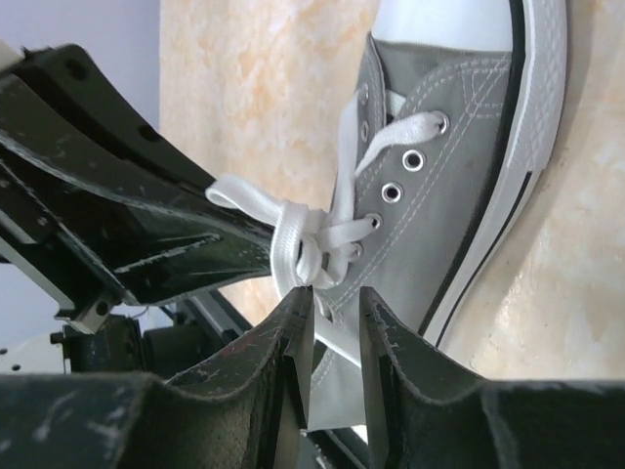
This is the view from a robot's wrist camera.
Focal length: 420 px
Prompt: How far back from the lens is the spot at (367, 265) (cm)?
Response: About 18.6 cm

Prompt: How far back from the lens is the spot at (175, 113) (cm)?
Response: About 60.0 cm

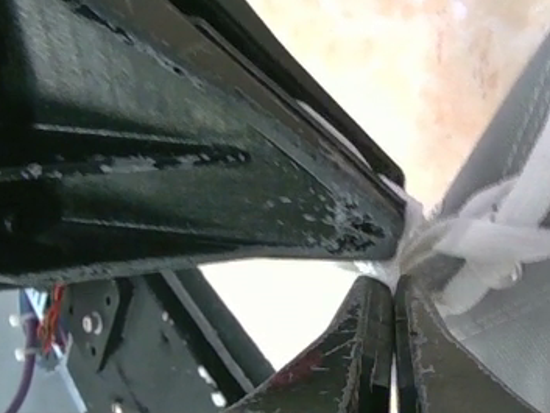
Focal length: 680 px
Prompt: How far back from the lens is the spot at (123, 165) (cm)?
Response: About 12.3 cm

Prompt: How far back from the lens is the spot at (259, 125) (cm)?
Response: About 11.4 cm

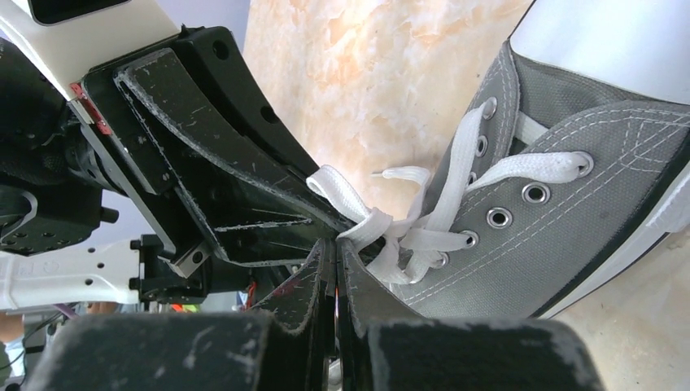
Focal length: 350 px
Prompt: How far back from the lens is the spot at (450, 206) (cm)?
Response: About 14.1 cm

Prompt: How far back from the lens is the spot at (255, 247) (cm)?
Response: About 17.7 cm

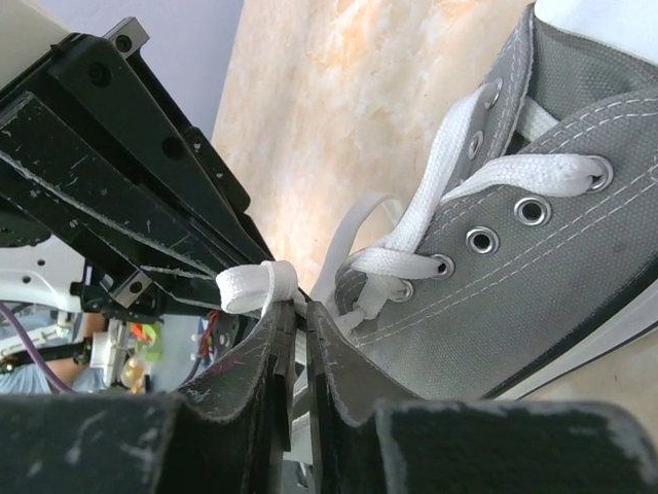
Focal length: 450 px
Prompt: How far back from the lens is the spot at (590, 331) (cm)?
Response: About 12.6 cm

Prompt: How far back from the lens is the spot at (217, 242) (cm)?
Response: About 15.8 cm

